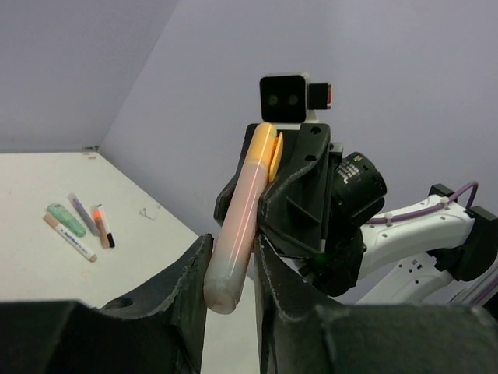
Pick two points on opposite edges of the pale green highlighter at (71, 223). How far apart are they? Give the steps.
Actual size ≈ 8.5 cm
Edges: (51, 205), (85, 235)
Size in pixels = √((85 − 51)² + (235 − 205)²) = 45 px
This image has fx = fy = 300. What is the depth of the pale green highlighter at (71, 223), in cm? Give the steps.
Distance from the camera = focal length × actual size ÷ size in pixels = 300 × 8.5 ÷ 45 = 56.7 cm
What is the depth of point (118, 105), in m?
0.879
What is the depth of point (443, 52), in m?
0.683
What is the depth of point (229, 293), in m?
0.112
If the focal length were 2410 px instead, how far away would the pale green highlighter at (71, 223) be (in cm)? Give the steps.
Distance from the camera = focal length × actual size ÷ size in pixels = 2410 × 8.5 ÷ 45 = 455.2 cm
